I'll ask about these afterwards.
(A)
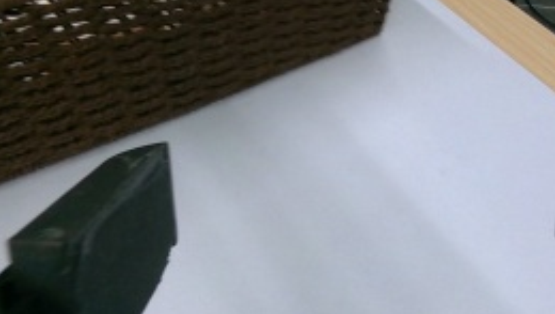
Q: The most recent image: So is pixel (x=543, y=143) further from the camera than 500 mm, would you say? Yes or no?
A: No
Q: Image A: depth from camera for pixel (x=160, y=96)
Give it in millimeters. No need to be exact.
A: 315
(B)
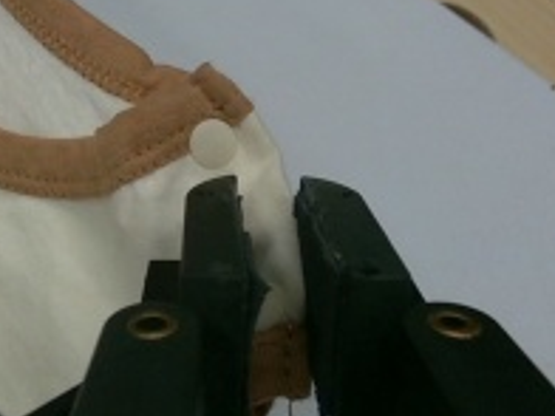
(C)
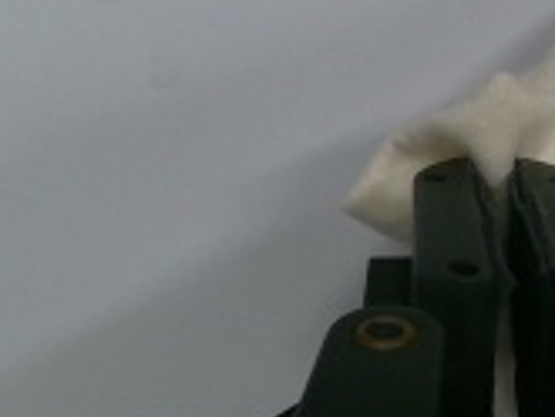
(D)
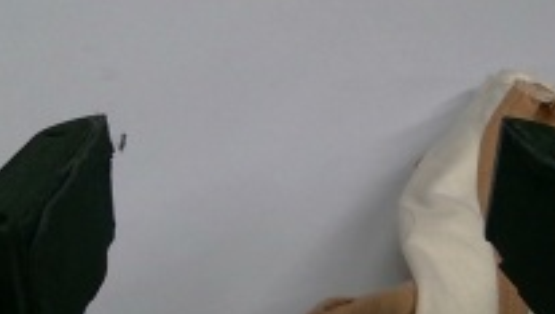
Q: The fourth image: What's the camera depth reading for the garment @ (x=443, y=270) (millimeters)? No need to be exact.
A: 162
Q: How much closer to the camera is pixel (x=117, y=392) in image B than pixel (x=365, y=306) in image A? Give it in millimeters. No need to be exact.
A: 206
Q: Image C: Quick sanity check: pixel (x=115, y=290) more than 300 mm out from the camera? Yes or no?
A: No
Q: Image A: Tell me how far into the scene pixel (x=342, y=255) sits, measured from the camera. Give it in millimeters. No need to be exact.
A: 281
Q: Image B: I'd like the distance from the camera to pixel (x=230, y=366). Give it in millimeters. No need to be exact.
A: 76
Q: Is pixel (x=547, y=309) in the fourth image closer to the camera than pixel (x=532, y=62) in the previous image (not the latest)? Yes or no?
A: Yes
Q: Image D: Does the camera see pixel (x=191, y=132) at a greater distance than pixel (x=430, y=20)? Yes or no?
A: No
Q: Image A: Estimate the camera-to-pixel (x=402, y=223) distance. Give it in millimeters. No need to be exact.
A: 294
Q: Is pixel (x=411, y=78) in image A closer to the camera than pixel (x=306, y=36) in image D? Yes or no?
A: No
